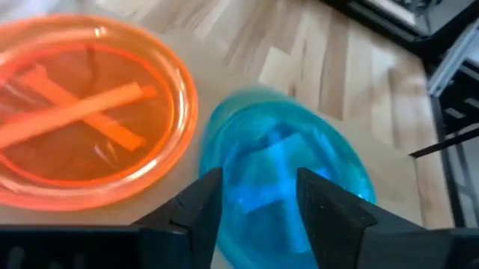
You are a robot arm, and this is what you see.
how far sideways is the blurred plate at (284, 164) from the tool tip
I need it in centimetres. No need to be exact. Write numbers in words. Right by three centimetres
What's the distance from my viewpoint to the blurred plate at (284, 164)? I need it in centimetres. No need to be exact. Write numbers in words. Twenty-two centimetres
